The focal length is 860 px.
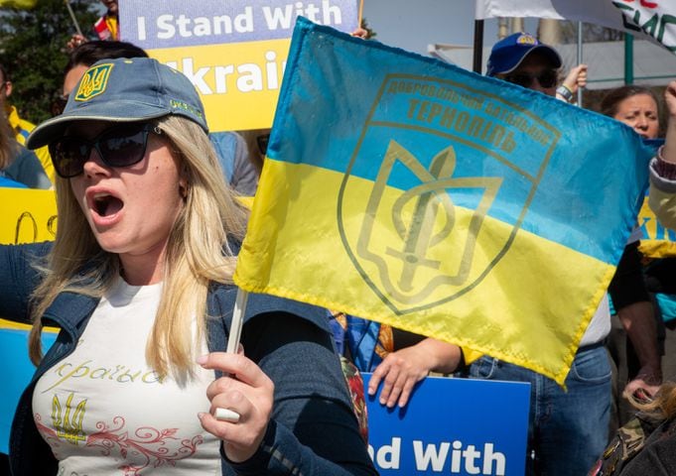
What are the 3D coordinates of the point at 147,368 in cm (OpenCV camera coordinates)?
(-43, 29, 192)

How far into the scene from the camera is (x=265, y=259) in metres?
1.74

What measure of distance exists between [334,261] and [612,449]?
77 cm

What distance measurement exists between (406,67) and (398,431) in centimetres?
138

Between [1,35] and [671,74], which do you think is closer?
[671,74]

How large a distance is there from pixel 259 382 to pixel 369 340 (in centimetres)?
139

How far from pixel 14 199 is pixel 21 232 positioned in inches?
5.3

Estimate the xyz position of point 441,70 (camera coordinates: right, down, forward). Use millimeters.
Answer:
(218, -353, 1808)

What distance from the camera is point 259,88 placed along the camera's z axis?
4.05 metres

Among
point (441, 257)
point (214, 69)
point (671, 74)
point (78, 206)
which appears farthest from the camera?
point (671, 74)

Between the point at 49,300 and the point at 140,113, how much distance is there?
1.88 feet

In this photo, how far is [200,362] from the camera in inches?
62.2

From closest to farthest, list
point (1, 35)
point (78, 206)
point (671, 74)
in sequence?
point (78, 206) → point (671, 74) → point (1, 35)

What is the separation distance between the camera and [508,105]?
1.85 metres

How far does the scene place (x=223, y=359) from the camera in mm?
1553

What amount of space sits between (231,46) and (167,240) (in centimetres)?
221

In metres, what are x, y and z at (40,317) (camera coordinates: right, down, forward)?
(-0.75, 0.20, 2.15)

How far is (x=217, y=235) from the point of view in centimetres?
210

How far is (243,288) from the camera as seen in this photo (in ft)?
5.59

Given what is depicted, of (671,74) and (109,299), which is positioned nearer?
(109,299)

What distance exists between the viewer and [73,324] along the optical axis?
204 cm

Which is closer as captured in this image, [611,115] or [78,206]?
[78,206]

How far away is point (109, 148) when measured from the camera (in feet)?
6.59
